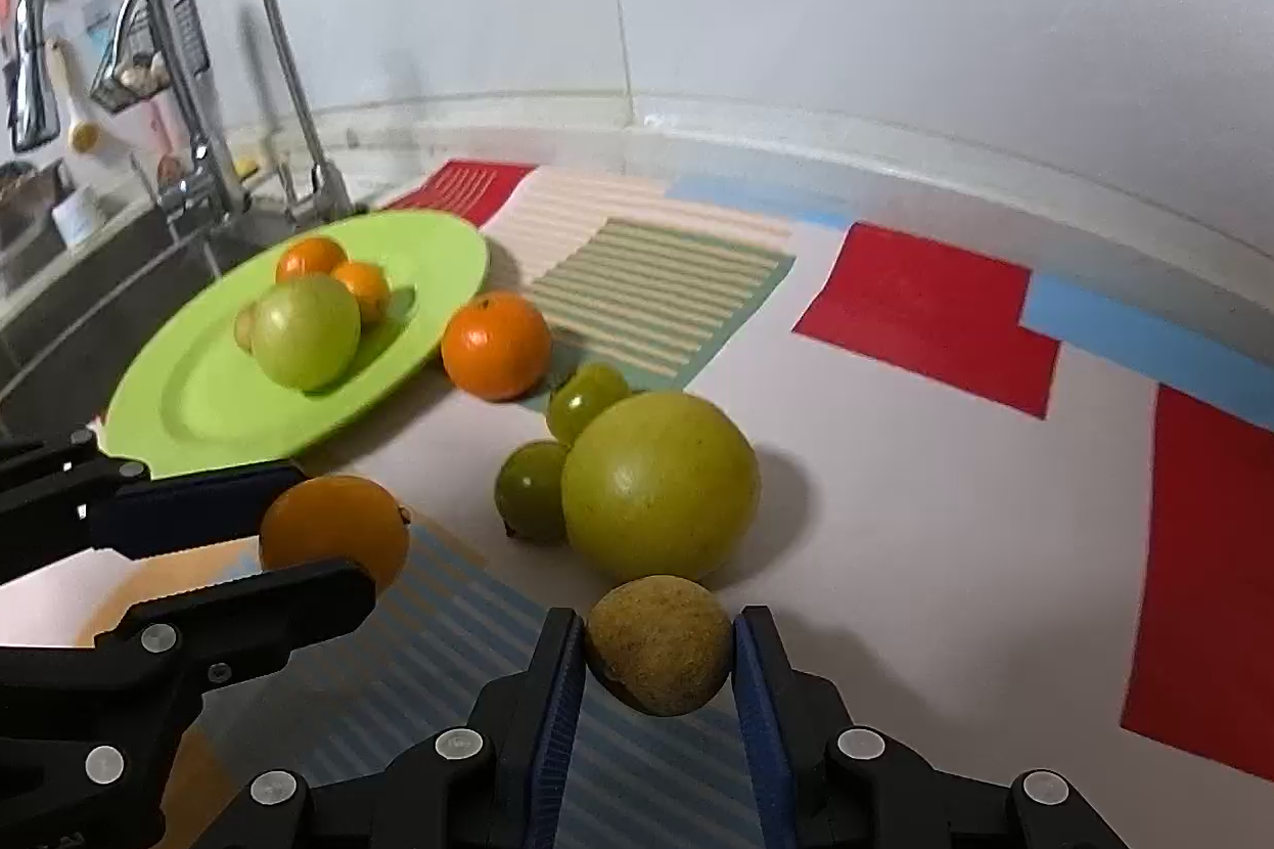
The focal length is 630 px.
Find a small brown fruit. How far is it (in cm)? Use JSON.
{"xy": [662, 648], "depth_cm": 10.8}
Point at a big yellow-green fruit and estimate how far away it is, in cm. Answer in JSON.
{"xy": [662, 486], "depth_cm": 14.3}
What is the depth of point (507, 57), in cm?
34.7
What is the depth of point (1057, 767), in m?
0.118
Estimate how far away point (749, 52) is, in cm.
26.9
